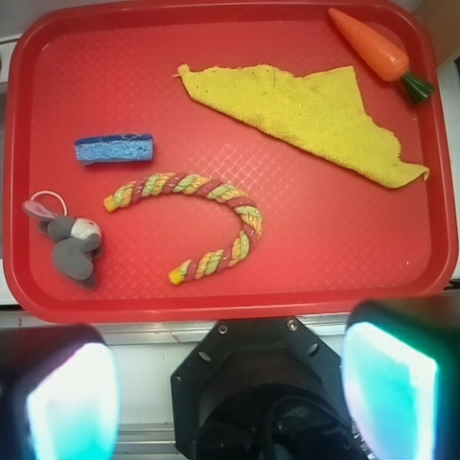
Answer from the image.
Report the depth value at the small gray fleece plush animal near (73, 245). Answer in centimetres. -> It's roughly 25.4 centimetres from the lens.
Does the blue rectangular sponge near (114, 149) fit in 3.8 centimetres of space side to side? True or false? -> True.
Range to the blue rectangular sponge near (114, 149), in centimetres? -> That's 26.9 centimetres.
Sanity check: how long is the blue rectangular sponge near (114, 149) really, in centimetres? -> It comes to about 6.8 centimetres.
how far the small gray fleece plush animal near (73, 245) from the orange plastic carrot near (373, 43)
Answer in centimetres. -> They're about 33.1 centimetres apart.
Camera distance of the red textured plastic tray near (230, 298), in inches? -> 11.3 inches or so.
